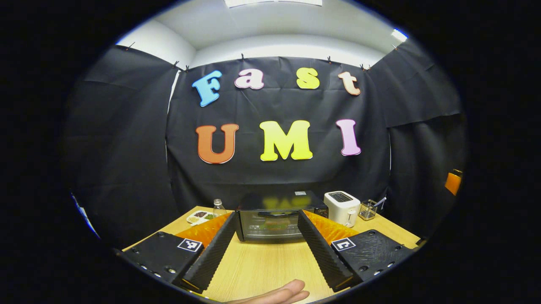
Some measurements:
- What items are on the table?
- There is a dark oven-like appliance, a white appliance with a dark top, a small clear bottle and a few other small items.
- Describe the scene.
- A fisheye view shows two gripper jaws reaching over a light wooden table, with part of a hand at the bottom edge. Several items sit on the table in front of a dark backdrop decorated with colorful letters.
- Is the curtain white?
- No, the curtain is black.
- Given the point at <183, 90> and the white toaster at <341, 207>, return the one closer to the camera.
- the white toaster at <341, 207>
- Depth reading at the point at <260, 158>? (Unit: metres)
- 0.851m
